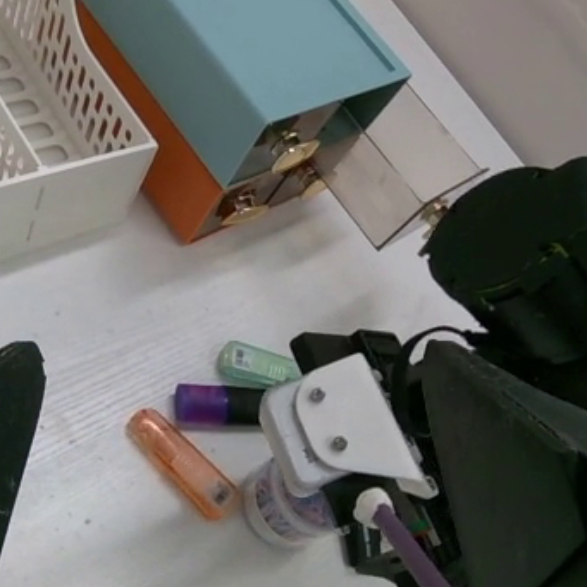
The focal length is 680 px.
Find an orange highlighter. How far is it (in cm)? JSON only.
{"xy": [159, 439], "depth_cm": 42.7}
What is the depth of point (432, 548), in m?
0.28
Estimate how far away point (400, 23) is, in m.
0.84
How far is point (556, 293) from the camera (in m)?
0.23
